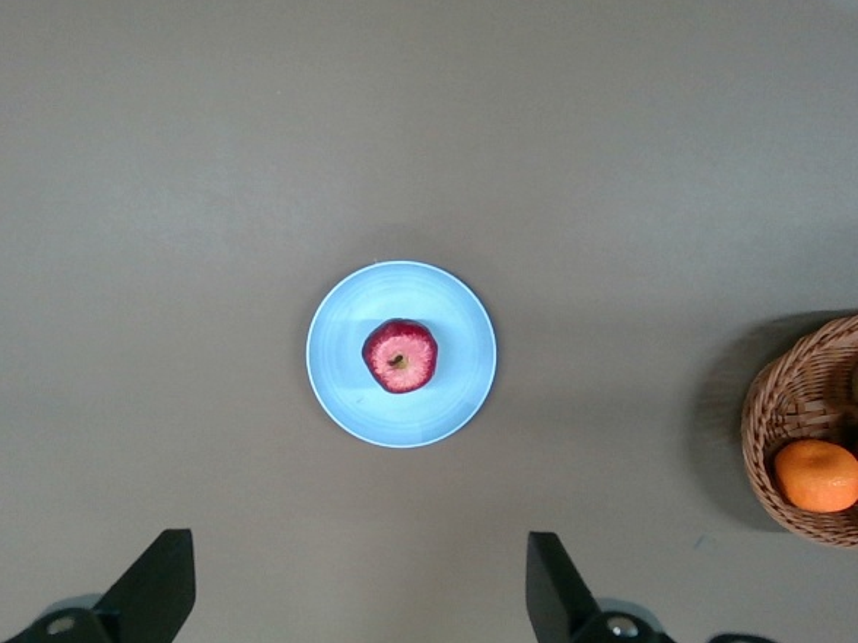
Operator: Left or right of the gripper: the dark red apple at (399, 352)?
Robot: right
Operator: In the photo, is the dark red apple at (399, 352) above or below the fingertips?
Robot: above
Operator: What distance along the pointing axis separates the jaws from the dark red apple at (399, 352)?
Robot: about 14.6 in
